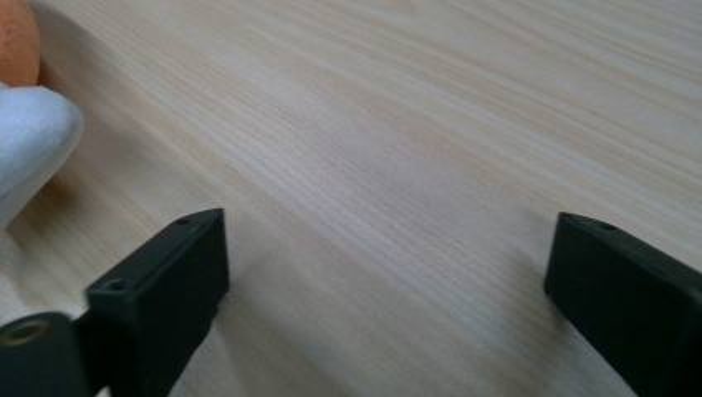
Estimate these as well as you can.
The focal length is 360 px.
Is pixel (333,286) less than 50mm from the camera? Return a boolean.
=> false
Need the farther of pixel (283,275) and pixel (431,144) from the camera.
=> Measured from the camera, the farther of pixel (283,275) and pixel (431,144) is pixel (431,144).
Which is farther from the spot the photo was taken from, pixel (303,298) or pixel (456,81)?
=> Looking at pixel (303,298) and pixel (456,81), the one further back is pixel (456,81).
Which of pixel (610,118) and pixel (472,331) is the camera farther from?
=> Looking at pixel (610,118) and pixel (472,331), the one further back is pixel (610,118).
dist pixel (283,275) to pixel (303,298)? No need to be exact.
=> Pixel (283,275) and pixel (303,298) sit about 9mm from each other.
